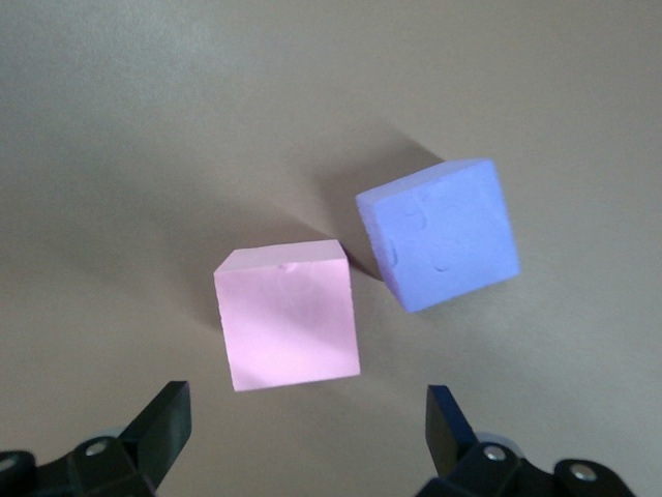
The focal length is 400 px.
1. Which is at less depth: the spot at pixel (460,415) or the spot at pixel (351,257)? Reply in plain English.
The spot at pixel (460,415), I think.
2. How far does the spot at pixel (546,19) lie from the point of view of this shot? Reply in plain English.
Maybe 23.3 centimetres.
3. i need the depth for the spot at pixel (43,191)
Reply in plain English.
I'd estimate 22.4 centimetres.
4. Which object, the spot at pixel (26,279) or the spot at pixel (290,463), has more distance to the camera? Reply in plain English.
The spot at pixel (290,463) is further away.
5. For this image, determine the depth of the spot at pixel (565,440). Reply in plain English.
That's 28.5 centimetres.
6. Distance of the spot at pixel (43,191) relative to the spot at pixel (290,463)? Reply in plain English.
Roughly 22.6 centimetres in a straight line.
